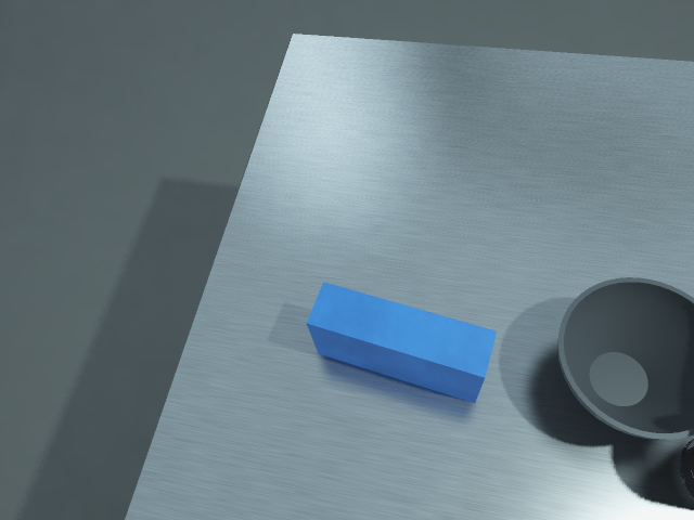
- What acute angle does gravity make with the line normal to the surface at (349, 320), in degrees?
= 0
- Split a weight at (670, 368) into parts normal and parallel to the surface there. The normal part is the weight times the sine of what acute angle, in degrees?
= 37
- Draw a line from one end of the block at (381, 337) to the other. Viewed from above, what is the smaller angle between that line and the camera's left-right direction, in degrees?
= 20
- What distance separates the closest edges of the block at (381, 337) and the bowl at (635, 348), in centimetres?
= 5.1
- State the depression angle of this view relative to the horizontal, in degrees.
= 61
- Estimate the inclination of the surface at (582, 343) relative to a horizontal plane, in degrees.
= 55
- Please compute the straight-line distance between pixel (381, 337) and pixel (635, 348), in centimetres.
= 24.4
